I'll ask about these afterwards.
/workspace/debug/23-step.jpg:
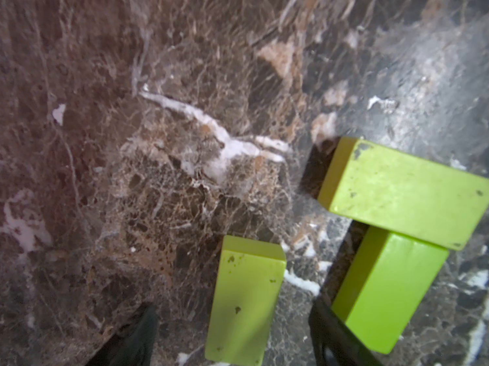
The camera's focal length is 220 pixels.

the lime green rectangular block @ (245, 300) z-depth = 10.4 cm
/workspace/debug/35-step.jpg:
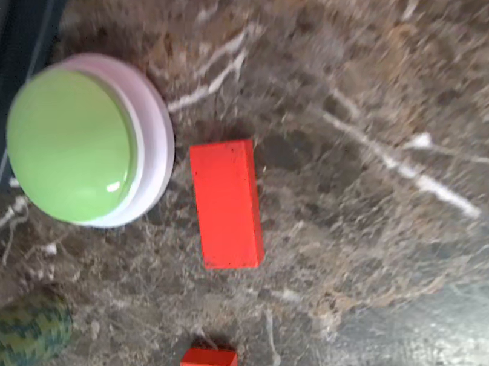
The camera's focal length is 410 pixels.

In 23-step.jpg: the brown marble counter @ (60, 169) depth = 10.8 cm
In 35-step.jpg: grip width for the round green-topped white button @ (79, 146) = 8.3 cm
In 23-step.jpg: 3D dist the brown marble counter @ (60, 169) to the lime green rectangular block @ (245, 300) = 10.9 cm
